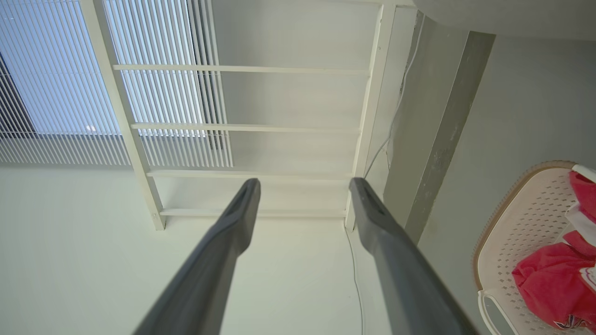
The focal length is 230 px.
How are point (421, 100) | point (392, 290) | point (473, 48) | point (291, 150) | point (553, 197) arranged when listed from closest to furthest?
1. point (392, 290)
2. point (553, 197)
3. point (473, 48)
4. point (421, 100)
5. point (291, 150)

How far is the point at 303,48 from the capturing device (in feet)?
2.932

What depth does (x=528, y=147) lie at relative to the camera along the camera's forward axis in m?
0.449

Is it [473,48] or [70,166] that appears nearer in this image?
[473,48]

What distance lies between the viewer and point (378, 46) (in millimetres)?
661

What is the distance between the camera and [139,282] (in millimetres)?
925

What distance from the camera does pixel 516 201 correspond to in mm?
358

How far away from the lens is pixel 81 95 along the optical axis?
0.945 metres

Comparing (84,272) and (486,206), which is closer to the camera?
(486,206)

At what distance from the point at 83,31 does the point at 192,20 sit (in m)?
0.490

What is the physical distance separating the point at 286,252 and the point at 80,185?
1053 mm

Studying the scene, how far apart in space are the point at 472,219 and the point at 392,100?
21.17 inches

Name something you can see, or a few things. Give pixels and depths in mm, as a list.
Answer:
- basket [521, 224]: 379 mm

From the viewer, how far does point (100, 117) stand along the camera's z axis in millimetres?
998

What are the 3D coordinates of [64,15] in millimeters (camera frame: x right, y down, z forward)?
(-876, -568, 785)

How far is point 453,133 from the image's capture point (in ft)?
2.128

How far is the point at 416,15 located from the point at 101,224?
1547 millimetres

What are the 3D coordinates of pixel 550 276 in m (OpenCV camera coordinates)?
(0.393, 0.170, 0.334)
